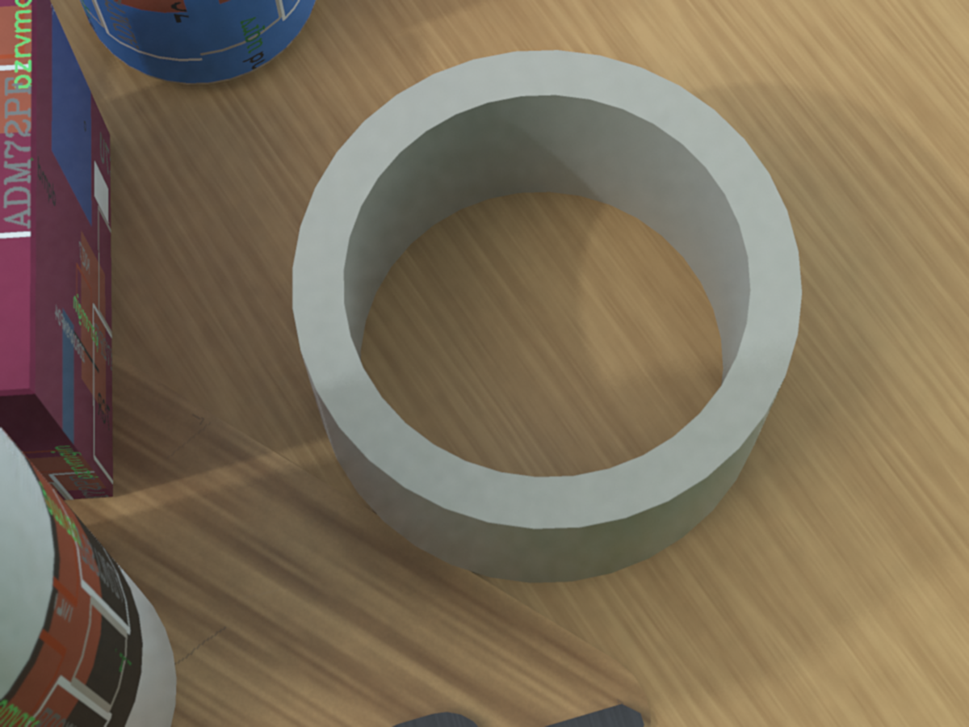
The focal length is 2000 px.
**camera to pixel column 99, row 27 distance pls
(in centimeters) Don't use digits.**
forty-three centimetres

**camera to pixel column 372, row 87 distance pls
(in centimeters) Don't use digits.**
forty-four centimetres

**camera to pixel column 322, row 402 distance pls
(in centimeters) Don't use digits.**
thirty-seven centimetres

